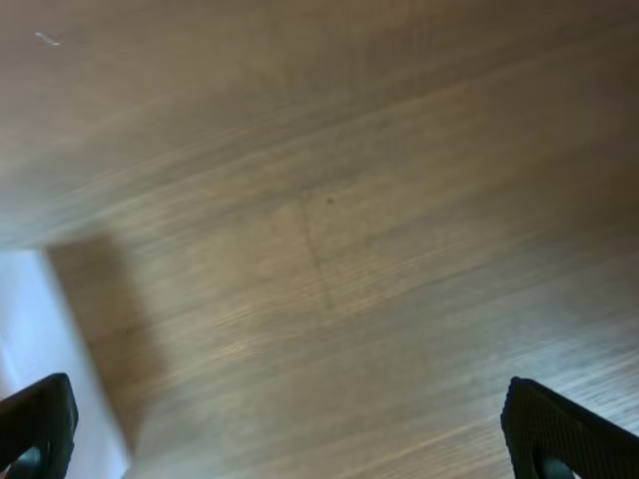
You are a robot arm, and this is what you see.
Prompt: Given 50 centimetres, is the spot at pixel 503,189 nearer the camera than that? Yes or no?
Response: Yes

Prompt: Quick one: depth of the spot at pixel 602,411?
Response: 36.7 centimetres

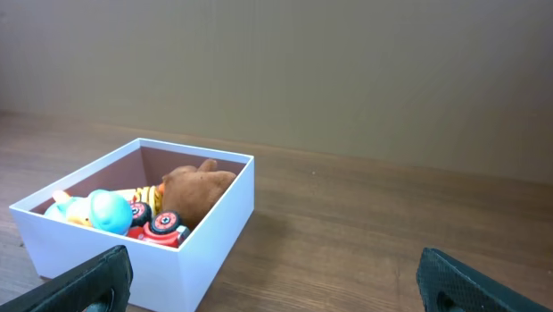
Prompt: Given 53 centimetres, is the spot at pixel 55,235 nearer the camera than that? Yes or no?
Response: Yes

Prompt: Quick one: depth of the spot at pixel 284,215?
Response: 43.3 centimetres

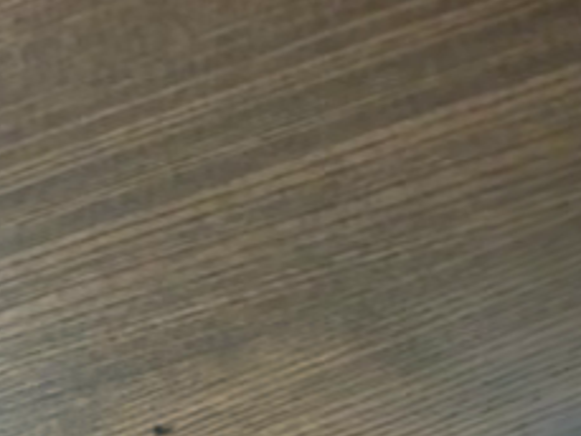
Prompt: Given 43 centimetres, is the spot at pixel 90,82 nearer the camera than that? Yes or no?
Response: Yes

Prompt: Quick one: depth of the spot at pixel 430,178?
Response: 22.3 centimetres

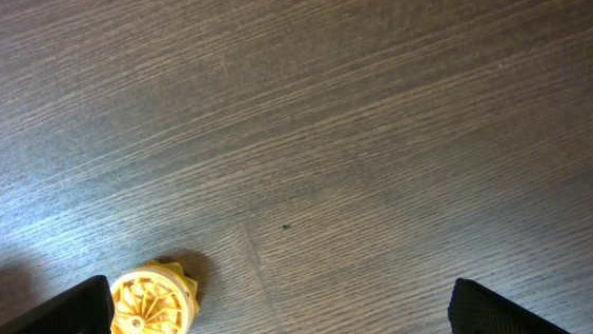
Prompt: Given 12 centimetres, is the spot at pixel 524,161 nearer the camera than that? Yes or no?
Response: No

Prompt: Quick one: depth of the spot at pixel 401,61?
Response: 21.4 centimetres

